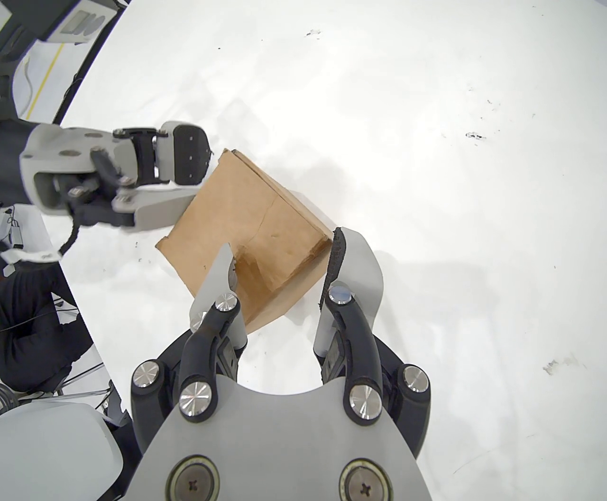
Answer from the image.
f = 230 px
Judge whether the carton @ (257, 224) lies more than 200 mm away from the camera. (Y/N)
N.
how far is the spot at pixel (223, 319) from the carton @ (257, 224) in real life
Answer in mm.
55 mm.
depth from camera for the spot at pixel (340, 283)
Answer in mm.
82 mm.
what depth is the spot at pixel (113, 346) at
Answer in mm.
290 mm.
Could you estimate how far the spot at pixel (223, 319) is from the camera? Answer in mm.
79 mm.
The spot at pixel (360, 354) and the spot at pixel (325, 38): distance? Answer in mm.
263 mm.
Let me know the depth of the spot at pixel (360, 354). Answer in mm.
65 mm.
